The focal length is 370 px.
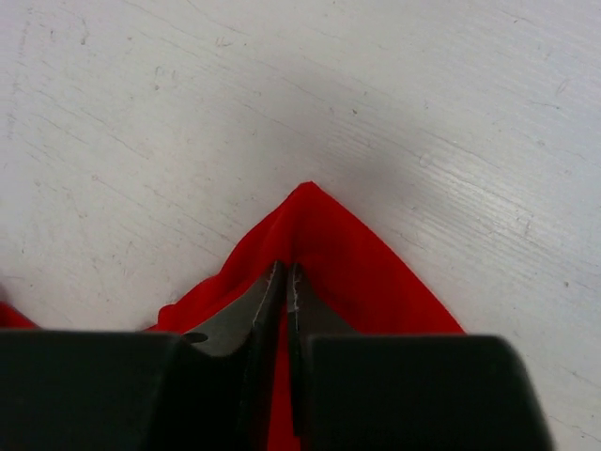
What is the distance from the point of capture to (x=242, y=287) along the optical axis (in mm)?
160

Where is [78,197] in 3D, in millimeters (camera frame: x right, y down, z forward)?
(-110, -17, 181)

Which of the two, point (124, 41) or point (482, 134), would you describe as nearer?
point (482, 134)

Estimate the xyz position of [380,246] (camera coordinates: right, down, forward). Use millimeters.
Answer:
(33, 6, 150)

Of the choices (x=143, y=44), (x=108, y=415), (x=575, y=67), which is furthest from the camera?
(x=143, y=44)

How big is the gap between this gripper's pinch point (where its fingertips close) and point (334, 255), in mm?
22

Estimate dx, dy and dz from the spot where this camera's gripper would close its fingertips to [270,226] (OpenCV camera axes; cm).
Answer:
(-0.6, -1.8, 0.8)

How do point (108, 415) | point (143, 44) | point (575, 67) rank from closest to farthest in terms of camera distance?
point (108, 415)
point (575, 67)
point (143, 44)

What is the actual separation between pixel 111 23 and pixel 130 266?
0.113 meters

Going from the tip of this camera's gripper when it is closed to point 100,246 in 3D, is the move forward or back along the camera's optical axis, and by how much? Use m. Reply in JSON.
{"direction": "forward", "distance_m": 0.033}

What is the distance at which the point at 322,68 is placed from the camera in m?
0.150

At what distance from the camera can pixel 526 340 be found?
0.482ft

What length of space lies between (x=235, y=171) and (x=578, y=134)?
0.443ft

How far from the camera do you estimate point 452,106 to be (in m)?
0.141

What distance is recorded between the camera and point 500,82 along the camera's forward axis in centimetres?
13.7

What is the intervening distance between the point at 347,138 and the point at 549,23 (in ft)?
0.270

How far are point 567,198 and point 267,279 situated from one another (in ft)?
0.382

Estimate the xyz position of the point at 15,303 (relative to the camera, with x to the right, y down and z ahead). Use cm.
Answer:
(-15.5, 4.0, 19.8)

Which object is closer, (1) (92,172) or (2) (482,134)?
(2) (482,134)

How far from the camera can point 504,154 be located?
0.140m

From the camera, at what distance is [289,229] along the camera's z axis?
0.505 feet

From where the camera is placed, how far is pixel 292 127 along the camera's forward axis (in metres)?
0.155

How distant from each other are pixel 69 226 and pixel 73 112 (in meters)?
0.056

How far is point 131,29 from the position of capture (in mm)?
164

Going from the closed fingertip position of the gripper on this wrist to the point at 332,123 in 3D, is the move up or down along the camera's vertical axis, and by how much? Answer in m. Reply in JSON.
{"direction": "up", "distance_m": 0.061}

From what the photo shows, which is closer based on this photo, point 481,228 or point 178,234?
point 481,228

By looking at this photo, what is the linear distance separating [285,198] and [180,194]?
50 mm
